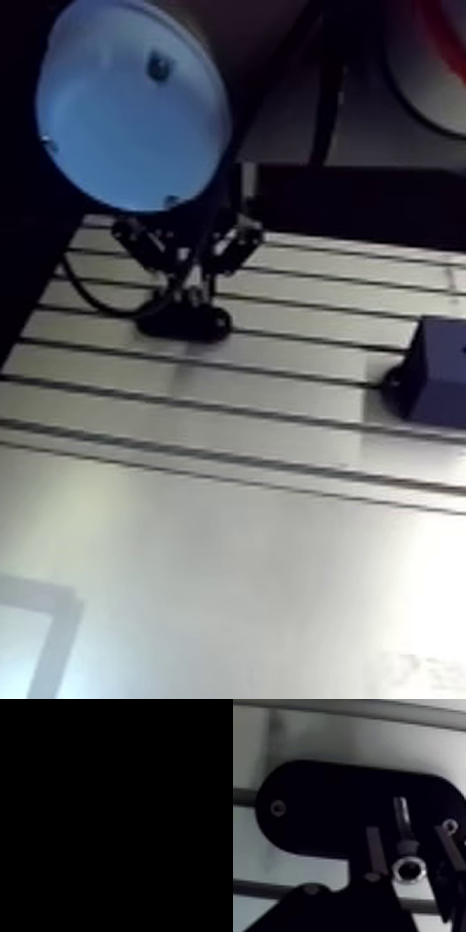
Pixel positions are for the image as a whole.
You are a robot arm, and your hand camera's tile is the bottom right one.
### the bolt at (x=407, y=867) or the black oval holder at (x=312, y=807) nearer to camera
The bolt is nearer the lens.

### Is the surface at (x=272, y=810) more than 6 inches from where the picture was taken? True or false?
True

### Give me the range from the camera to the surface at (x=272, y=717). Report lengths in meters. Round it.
It's about 0.21 meters away.

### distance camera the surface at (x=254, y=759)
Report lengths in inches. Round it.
8 inches or so.

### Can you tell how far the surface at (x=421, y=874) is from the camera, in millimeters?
That's 174 millimeters.

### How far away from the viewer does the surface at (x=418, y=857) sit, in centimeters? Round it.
The depth is 17 centimeters.

